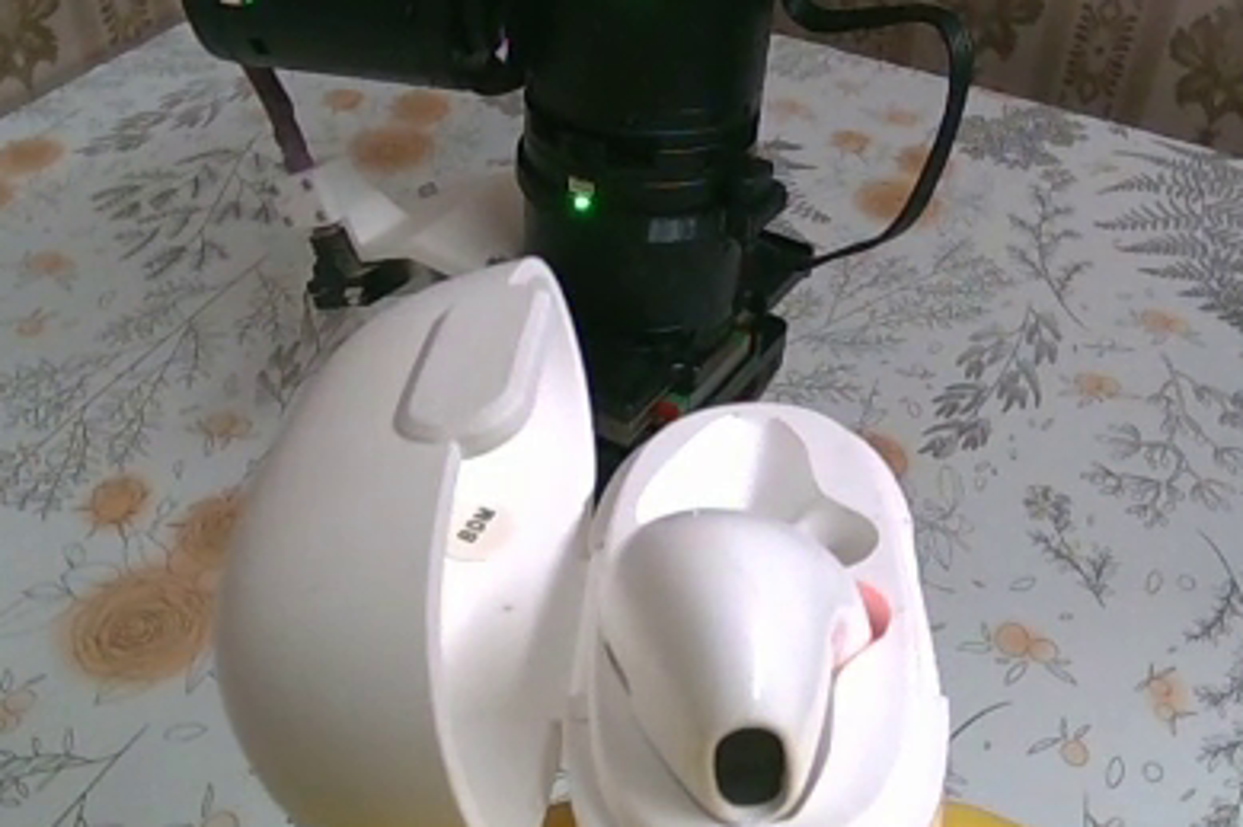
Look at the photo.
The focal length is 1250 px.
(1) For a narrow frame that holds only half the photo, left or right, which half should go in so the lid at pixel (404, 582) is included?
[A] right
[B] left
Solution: [B] left
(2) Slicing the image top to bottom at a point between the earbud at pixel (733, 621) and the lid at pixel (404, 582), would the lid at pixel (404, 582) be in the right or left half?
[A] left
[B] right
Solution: [A] left
